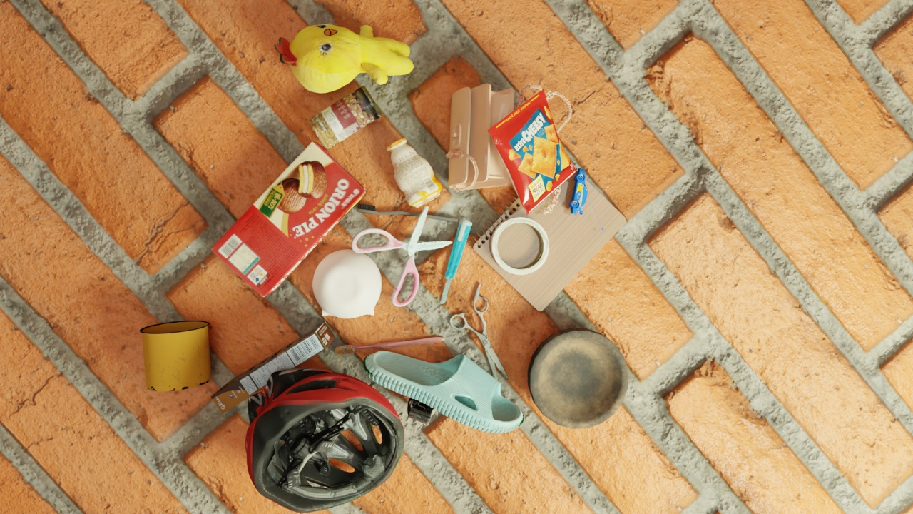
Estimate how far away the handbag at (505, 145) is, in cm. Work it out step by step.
Edges: (449, 167), (575, 167)
Actual size across the view ≈ 20.3 cm
Size in pixels = 575 − 449 = 126 px
Focal length ≈ 650 px
Distance = focal length × actual size / size in pixels = 650 × 20.3 / 126 = 104.7 cm
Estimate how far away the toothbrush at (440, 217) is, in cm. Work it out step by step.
Edges: (356, 207), (456, 222)
Actual size across the view ≈ 16.6 cm
Size in pixels = √((456 − 356)² + (222 − 207)²) = 101 px
Distance = focal length × actual size / size in pixels = 650 × 16.6 / 101 = 106.8 cm
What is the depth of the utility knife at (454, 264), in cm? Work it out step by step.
Edges: (468, 220), (440, 304)
Actual size across the view ≈ 14.7 cm
Size in pixels = √((468 − 440)² + (304 − 220)²) = 89 px
Distance = focal length × actual size / size in pixels = 650 × 14.7 / 89 = 107.4 cm
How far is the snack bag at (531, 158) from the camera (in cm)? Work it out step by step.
Edges: (543, 89), (528, 212)
Actual size across the view ≈ 18.7 cm
Size in pixels = √((543 − 528)² + (212 − 89)²) = 124 px
Distance = focal length × actual size / size in pixels = 650 × 18.7 / 124 = 98.0 cm
